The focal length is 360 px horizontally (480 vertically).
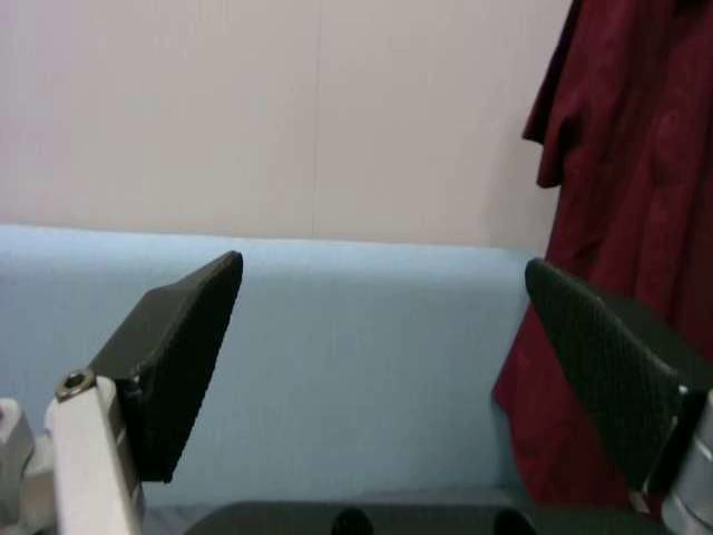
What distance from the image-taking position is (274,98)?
71.9 cm

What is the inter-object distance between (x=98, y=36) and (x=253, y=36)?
11.14 inches

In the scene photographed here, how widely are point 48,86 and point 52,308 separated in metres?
0.32

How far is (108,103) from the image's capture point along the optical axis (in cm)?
68.3

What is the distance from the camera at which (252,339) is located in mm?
661

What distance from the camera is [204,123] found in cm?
71.2

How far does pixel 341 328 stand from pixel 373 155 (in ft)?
0.94

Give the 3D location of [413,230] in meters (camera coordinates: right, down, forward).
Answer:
(0.136, -0.070, 0.808)

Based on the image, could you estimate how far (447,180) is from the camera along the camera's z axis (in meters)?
0.79

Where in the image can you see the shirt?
(624, 224)

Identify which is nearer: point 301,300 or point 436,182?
point 301,300

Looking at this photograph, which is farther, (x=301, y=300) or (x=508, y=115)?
(x=508, y=115)

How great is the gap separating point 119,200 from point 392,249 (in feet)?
1.83

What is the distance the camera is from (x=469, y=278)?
26.98 inches

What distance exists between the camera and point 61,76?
663 millimetres

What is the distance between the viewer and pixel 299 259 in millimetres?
654

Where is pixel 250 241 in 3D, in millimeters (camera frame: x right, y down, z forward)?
(-193, -42, 667)
